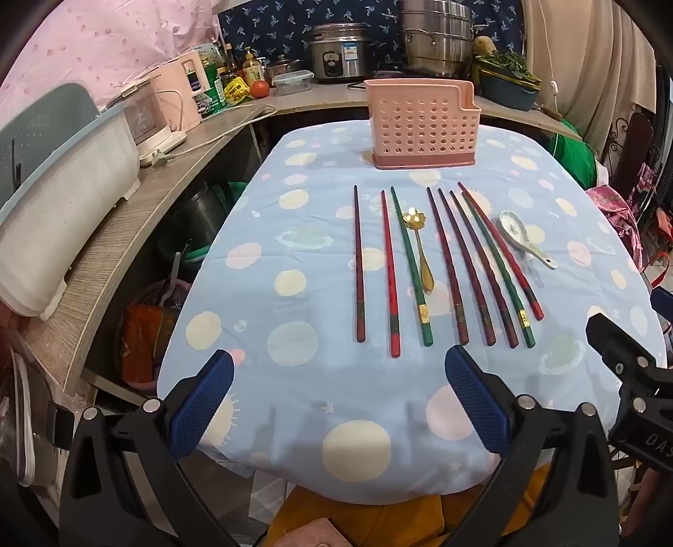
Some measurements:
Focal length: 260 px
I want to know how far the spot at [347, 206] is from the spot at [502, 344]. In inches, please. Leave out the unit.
10.1

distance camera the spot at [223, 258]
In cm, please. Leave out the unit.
31.5

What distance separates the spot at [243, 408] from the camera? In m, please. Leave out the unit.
0.193

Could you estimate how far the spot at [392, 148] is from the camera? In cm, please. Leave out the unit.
37.5

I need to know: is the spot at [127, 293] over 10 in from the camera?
Yes

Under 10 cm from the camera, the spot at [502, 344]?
No

